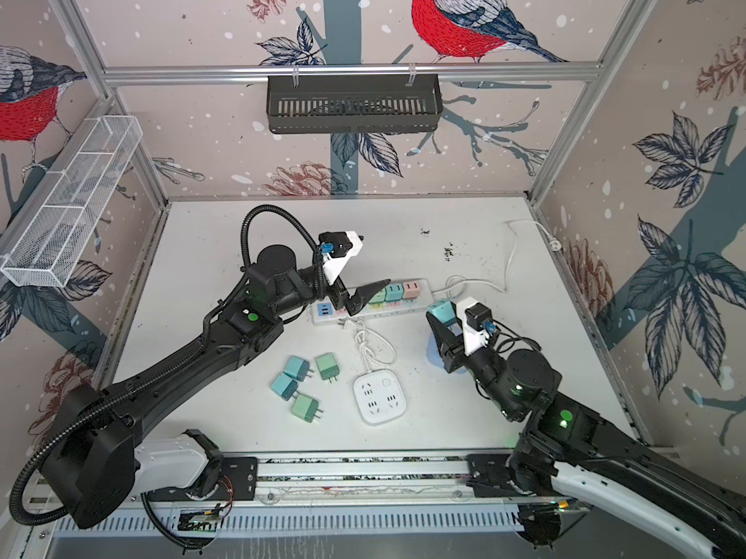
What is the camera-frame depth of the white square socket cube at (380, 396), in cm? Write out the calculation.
Opposite edges: (355, 402), (404, 389)
Real span ≈ 10.7 cm
Span in the image = √((404 − 355)² + (402 − 389)²) = 51 px
Focal length ≈ 390 px
Depth = focal length × real span / span in the image = 390 × 10.7 / 51 = 81.8 cm
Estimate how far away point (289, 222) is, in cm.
57.5
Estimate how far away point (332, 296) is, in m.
0.669
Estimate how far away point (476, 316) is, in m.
0.583
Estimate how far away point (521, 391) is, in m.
0.537
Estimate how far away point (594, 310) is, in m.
1.007
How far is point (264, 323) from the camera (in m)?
0.585
